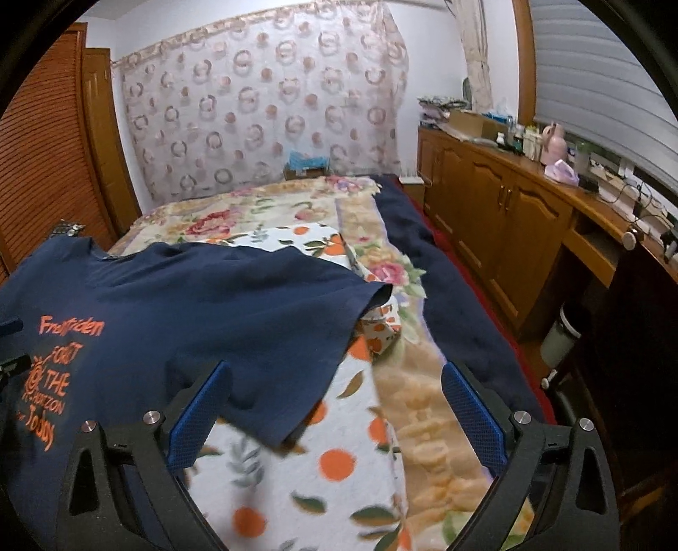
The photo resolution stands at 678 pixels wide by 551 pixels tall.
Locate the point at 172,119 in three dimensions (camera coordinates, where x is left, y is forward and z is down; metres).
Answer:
(1.257, 1.414, -1.320)

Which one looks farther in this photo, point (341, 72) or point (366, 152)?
point (366, 152)

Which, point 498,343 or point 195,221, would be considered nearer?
point 498,343

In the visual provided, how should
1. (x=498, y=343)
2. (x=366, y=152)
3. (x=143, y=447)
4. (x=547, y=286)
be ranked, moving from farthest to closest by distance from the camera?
(x=366, y=152), (x=547, y=286), (x=498, y=343), (x=143, y=447)

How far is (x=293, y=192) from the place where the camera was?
1216 millimetres

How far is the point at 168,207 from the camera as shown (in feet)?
4.02

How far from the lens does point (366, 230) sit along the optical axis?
911mm

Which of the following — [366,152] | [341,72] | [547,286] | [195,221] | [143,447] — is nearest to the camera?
[143,447]

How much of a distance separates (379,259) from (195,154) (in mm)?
1802

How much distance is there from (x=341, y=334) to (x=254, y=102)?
198.0 centimetres

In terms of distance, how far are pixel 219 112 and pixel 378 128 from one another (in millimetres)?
1203

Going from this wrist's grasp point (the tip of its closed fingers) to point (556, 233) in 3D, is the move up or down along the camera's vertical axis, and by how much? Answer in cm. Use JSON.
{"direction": "up", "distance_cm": 25.7}

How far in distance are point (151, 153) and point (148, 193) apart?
0.37 m

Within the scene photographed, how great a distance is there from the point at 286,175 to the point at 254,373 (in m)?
1.90

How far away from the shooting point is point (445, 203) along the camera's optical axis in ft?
5.36

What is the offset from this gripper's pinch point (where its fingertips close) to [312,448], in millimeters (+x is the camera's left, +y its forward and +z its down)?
(17, 24, 69)

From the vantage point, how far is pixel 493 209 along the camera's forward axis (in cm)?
111.9

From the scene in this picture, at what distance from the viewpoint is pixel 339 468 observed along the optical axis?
140 mm

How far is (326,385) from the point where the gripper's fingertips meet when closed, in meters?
0.07

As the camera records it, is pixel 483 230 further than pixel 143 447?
Yes

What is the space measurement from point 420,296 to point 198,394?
0.60 m

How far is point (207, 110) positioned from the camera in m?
1.45

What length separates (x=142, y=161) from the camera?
5.122 feet

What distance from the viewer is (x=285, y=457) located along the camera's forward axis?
149 millimetres

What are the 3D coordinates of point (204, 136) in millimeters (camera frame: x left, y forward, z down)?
(1004, 1572, -1176)

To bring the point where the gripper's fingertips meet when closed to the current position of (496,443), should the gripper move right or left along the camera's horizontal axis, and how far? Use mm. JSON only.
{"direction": "right", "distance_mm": 49}

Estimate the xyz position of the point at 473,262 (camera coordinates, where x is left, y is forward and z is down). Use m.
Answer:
(-0.815, 1.399, -0.167)
